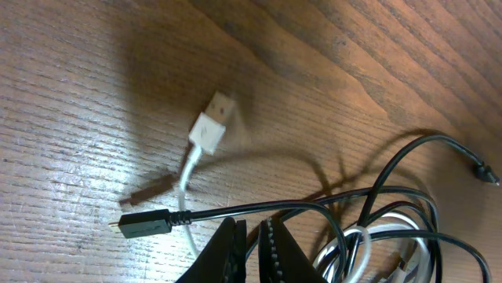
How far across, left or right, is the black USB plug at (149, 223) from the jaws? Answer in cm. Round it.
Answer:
5 cm to the left
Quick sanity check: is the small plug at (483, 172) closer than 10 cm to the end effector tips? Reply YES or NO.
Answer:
NO
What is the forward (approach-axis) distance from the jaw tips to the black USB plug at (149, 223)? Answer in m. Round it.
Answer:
About 0.02 m
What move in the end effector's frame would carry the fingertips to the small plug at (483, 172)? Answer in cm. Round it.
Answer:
18 cm to the right, 4 cm down, 10 cm forward
